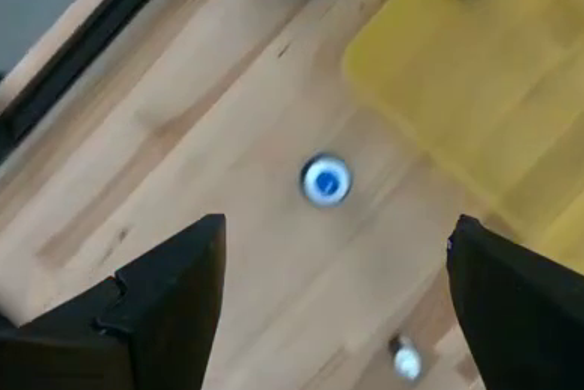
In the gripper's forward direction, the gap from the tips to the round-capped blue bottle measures 0.267 metres.
